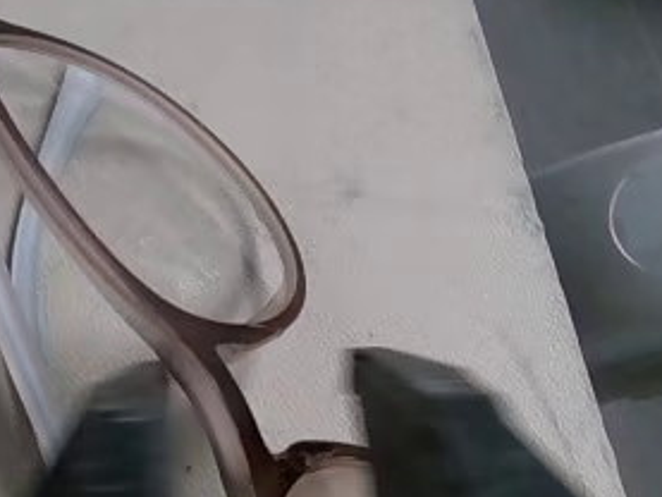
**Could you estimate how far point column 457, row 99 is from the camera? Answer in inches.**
6.8 in

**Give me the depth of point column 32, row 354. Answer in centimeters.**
11.4 cm

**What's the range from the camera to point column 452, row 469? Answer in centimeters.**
7.7 cm

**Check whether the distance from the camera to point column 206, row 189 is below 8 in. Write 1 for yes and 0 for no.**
1

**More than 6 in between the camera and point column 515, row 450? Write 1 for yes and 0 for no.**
0

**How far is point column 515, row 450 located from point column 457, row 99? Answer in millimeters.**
103 mm

